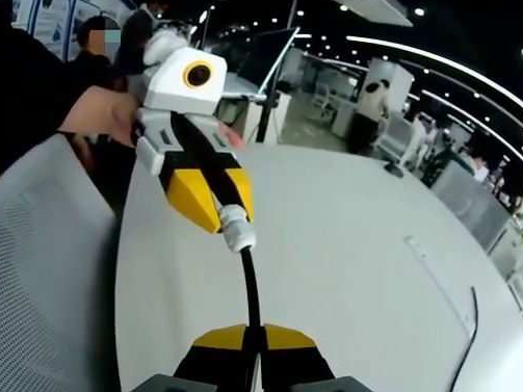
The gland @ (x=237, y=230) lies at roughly 14 centimetres from the camera.
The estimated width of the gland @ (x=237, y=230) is 2 centimetres.
